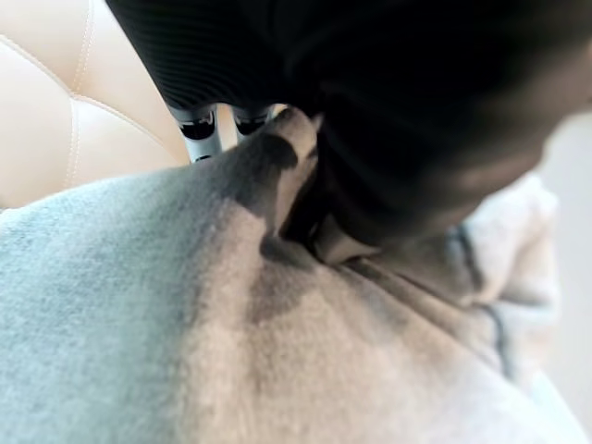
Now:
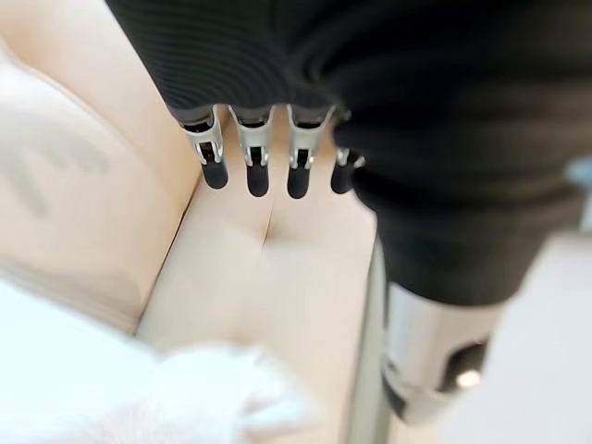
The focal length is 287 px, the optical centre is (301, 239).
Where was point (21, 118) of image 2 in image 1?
[103, 136]
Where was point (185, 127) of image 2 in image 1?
on the gripper
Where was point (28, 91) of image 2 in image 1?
[98, 114]
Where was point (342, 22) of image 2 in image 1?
on the gripper
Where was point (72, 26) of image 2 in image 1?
[100, 48]
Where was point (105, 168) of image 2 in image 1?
[152, 154]
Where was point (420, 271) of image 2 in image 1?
on the gripper
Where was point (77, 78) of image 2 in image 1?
[117, 90]
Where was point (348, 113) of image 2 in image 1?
on the gripper
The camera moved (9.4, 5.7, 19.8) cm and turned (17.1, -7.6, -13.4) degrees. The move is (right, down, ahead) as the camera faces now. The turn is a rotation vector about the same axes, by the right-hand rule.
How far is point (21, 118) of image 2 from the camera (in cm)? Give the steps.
Match in image 1: (103, 136)
Lens distortion: small
With the camera's turn undone = (103, 136) rotated by (-17.1, 7.6, 13.4) degrees = (182, 197)
Shift in x = 182 − 21 = 161 px
Pixels from centre = 182 − 301 = -119 px
Depth = (focal length × move right − pixels from centre × move ahead) ÷ shift = (287 × 9.4 − (-119) × 19.8) ÷ 161 = (2697.8 − (-2356.2)) ÷ 161 = 5054 ÷ 161 = 31.4 cm
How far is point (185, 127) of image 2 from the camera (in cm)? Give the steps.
Match in image 1: it moves with the camera, so can't triangulate
Depth by eye ≈ 12.6 cm
